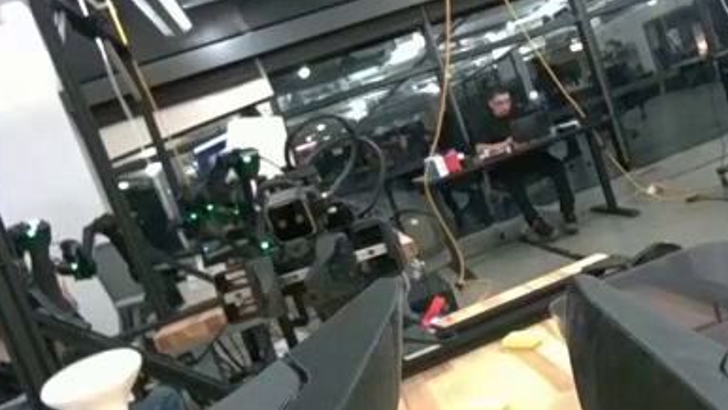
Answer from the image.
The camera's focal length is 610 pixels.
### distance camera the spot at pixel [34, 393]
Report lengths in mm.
703mm

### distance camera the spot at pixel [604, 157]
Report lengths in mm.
4626mm

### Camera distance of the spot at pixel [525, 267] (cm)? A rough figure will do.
371cm

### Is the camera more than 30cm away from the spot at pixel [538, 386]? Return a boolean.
true

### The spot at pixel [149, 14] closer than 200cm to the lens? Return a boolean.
false

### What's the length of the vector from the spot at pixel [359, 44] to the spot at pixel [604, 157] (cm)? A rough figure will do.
208cm

